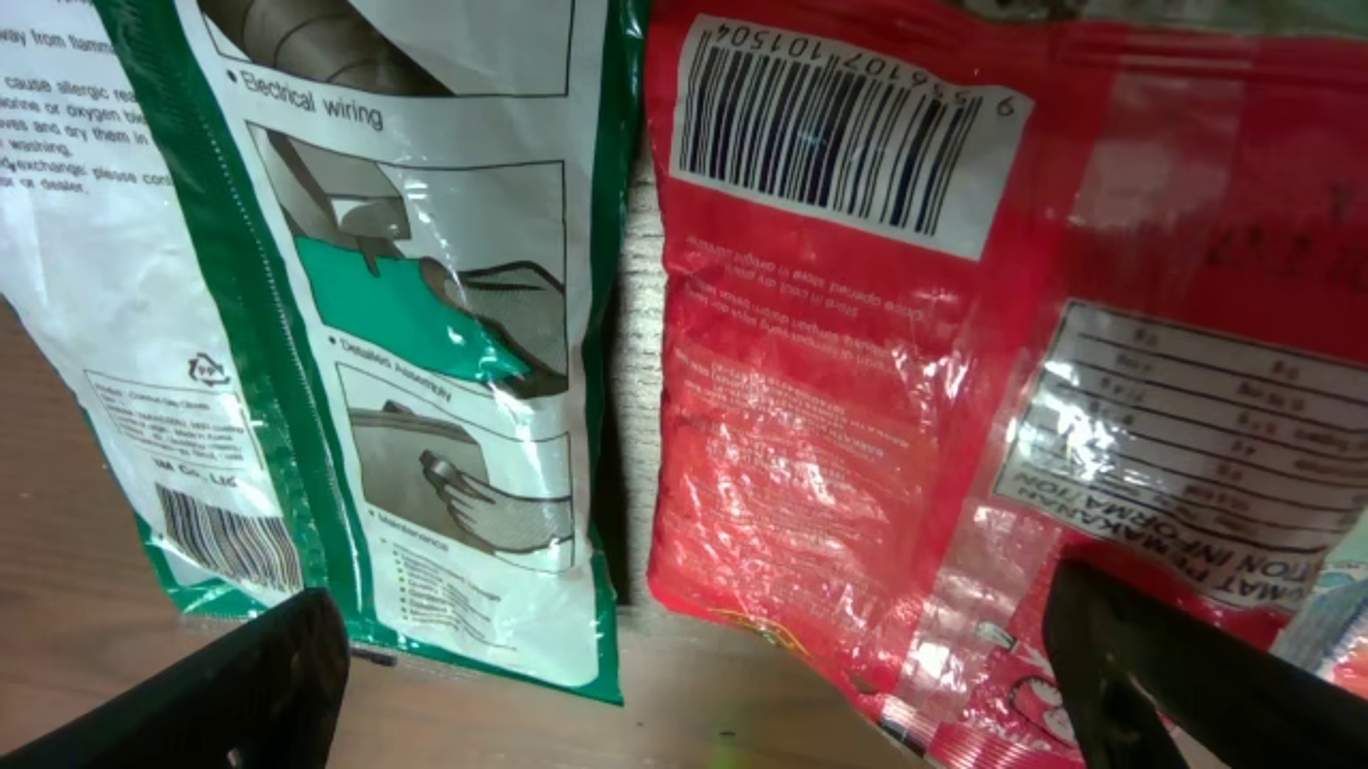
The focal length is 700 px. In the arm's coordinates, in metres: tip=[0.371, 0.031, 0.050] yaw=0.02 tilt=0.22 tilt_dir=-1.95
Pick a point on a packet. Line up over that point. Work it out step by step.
Packet: pixel (311, 242)
Going straight down, the gripper lands at: (695, 470)
Offset right in the picture: about -0.060 m
Offset up in the picture: about 0.038 m
Picture right, in the arm's axes = (cos(yaw), sin(yaw)) = (cos(0.02), sin(0.02)) = (1.000, 0.020)
Picture up, in the arm's axes = (-sin(yaw), cos(yaw)) = (-0.020, 1.000)
Move = offset right * picture right + offset up * picture up = -0.060 * (1.000, 0.020) + 0.038 * (-0.020, 1.000) = (-0.061, 0.037) m
Target = tip + move = (0.371, 0.031) + (-0.061, 0.037) = (0.310, 0.068) m
Distance to move = sqrt((-0.061)^2 + 0.037^2) = 0.071 m
Lined up before the move (within 0.02 m)? 0.071 >= 0.02, so no
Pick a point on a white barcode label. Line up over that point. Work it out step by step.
White barcode label: pixel (824, 129)
Going straight down, the gripper lands at: (695, 470)
Offset right in the picture: about 0.015 m
Offset up in the picture: about 0.060 m
Picture right, in the arm's axes = (cos(yaw), sin(yaw)) = (cos(0.02), sin(0.02)) = (1.000, 0.020)
Picture up, in the arm's axes = (-sin(yaw), cos(yaw)) = (-0.020, 1.000)
Move = offset right * picture right + offset up * picture up = 0.015 * (1.000, 0.020) + 0.060 * (-0.020, 1.000) = (0.014, 0.060) m
Target = tip + move = (0.371, 0.031) + (0.014, 0.060) = (0.385, 0.091) m
Distance to move = sqrt(0.014^2 + 0.060^2) = 0.062 m
Lined up before the move (within 0.02 m)? 0.062 >= 0.02, so no
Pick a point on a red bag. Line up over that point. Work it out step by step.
Red bag: pixel (1018, 221)
Going straight down, the gripper lands at: (695, 470)
Offset right in the picture: about 0.037 m
Offset up in the picture: about 0.052 m
Picture right, in the arm's axes = (cos(yaw), sin(yaw)) = (cos(0.02), sin(0.02)) = (1.000, 0.020)
Picture up, in the arm's axes = (-sin(yaw), cos(yaw)) = (-0.020, 1.000)
Move = offset right * picture right + offset up * picture up = 0.037 * (1.000, 0.020) + 0.052 * (-0.020, 1.000) = (0.036, 0.053) m
Target = tip + move = (0.371, 0.031) + (0.036, 0.053) = (0.407, 0.084) m
Distance to move = sqrt(0.036^2 + 0.053^2) = 0.064 m
Lined up before the move (within 0.02 m)? 0.064 >= 0.02, so no
